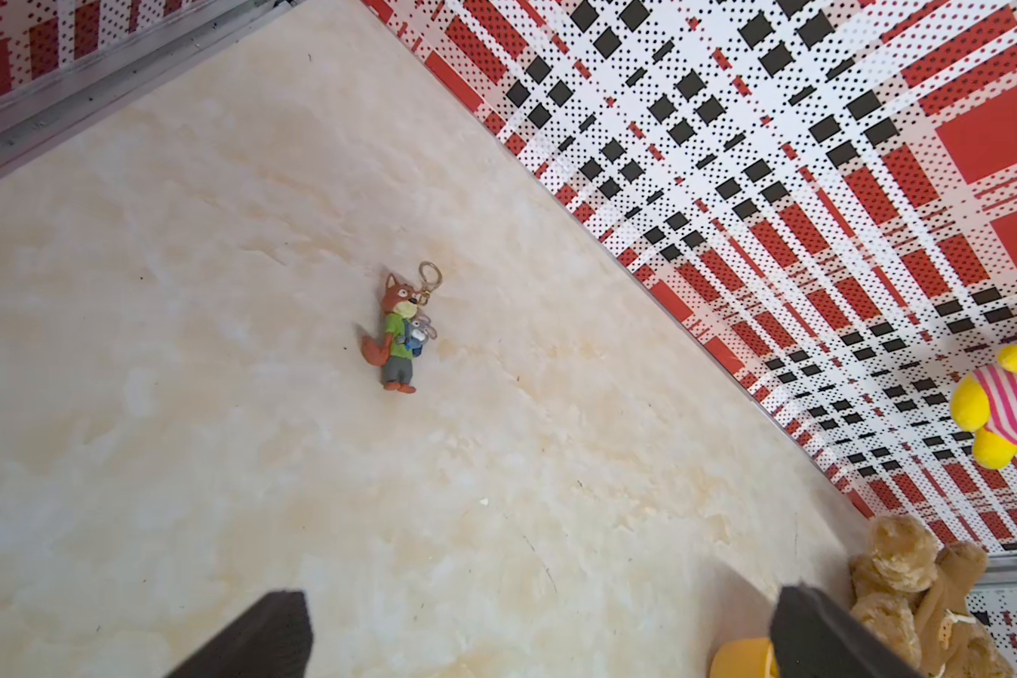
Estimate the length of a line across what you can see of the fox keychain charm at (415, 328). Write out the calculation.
Physical span ≈ 4.1 cm
Edges: (382, 316), (435, 336)
Apparent span = sqrt((435 - 382)^2 + (336 - 316)^2) = 57 px
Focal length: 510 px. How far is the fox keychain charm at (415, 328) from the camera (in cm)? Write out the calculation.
Distance from the camera = focal length * physical span / apparent span = 510 * 4.1 / 57 = 36.7 cm
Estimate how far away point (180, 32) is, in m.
0.403
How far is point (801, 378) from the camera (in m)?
0.708
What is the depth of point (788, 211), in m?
0.544
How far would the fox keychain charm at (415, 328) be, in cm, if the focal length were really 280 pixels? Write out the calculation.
Distance from the camera = focal length * physical span / apparent span = 280 * 4.1 / 57 = 20.1 cm
